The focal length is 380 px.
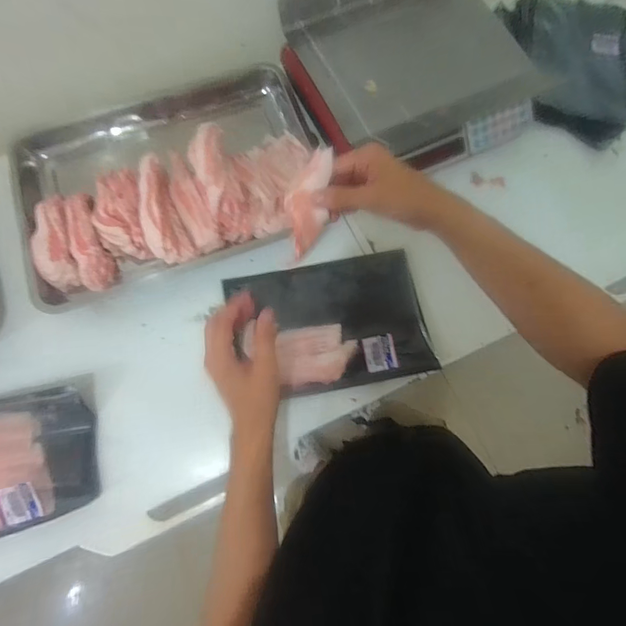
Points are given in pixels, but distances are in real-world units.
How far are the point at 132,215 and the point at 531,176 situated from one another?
2.307ft

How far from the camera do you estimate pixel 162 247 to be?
561 millimetres

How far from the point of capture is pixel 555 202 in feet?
2.369

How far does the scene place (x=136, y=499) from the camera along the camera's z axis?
1.769 feet

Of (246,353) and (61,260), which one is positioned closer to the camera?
(246,353)

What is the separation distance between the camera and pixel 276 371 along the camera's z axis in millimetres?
426

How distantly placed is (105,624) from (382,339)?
2.190 m

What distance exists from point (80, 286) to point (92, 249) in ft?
0.209

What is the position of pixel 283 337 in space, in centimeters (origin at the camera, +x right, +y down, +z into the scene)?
(-4.6, 3.6, 59.0)

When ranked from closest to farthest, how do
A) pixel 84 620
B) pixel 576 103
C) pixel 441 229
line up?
pixel 441 229
pixel 576 103
pixel 84 620

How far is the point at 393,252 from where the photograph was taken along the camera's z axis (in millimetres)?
628

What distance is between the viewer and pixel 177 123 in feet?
2.189

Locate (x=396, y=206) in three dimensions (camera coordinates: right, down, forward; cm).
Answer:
(8.6, -11.1, 39.4)

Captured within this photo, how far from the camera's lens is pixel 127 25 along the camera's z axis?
660 millimetres

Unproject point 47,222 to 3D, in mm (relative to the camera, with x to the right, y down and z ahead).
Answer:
(-409, -140, 565)

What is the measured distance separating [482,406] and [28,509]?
4.676 ft

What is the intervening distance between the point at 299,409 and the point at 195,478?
178 millimetres

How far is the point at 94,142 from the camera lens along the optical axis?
2.116ft

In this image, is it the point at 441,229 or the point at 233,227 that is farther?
the point at 233,227

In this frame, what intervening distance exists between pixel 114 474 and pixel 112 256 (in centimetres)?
32.3

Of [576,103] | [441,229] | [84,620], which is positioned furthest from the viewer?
[84,620]

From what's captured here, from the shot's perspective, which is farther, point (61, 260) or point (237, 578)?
point (61, 260)

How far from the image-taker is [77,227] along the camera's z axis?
0.579 metres
